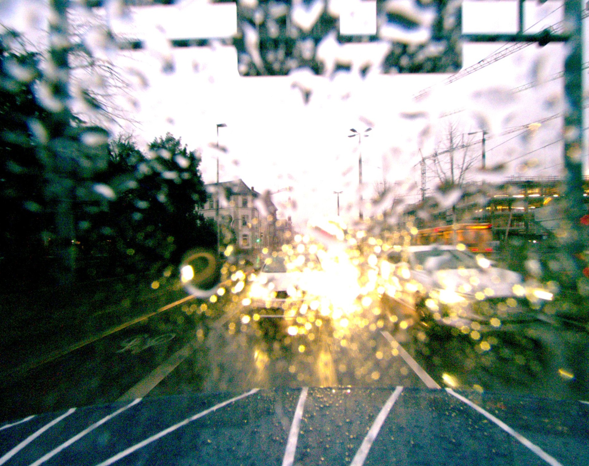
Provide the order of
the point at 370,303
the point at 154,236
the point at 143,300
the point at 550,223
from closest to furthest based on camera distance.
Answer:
the point at 370,303, the point at 143,300, the point at 154,236, the point at 550,223

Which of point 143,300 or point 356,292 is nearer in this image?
point 143,300

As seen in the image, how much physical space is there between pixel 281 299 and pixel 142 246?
8099mm

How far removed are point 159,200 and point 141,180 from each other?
2389mm

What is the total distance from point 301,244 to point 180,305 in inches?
803

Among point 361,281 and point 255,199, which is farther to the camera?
point 255,199

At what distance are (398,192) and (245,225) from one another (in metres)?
40.9

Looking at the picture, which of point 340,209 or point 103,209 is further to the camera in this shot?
point 340,209

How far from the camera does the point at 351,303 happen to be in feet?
25.0

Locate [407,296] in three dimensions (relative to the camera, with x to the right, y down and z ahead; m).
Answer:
(2.23, 1.24, 5.33)

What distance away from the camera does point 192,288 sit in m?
11.5

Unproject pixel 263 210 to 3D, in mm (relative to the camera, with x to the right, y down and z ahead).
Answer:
(-7471, -5398, 69802)

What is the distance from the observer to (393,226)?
26595 mm

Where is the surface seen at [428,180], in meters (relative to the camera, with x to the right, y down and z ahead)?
(5.61, -2.18, 11.50)

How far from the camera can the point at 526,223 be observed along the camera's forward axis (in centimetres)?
6448

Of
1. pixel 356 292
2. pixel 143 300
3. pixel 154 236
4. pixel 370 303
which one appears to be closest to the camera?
pixel 370 303

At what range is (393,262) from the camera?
19.8 ft

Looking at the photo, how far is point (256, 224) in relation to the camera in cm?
5797

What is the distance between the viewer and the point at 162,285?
9.11 metres

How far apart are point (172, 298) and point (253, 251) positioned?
45603mm

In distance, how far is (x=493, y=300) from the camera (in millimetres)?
4579

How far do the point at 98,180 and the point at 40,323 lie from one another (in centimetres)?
313

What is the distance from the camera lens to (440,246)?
2553 centimetres
